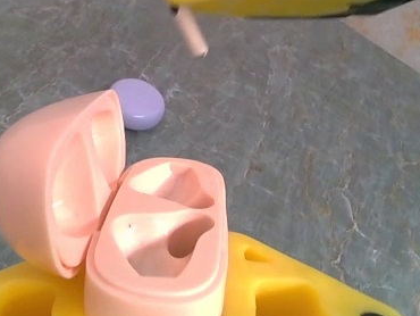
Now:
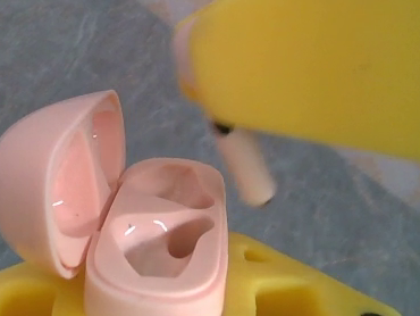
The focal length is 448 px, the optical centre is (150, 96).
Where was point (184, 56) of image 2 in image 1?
moved
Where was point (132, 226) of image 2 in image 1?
moved
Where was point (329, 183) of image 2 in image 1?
[404, 94]
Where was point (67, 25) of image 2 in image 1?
out of view
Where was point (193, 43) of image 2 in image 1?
moved
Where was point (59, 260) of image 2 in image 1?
on the gripper
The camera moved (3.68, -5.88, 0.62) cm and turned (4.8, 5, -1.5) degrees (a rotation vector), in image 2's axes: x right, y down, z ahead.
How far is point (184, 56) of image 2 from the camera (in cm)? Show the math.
Match in image 1: it moved, so can't triangulate
Depth by eye: about 7.2 cm
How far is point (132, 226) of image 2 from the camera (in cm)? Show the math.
Match in image 1: it moved, so can't triangulate
Depth by eye: about 7.2 cm
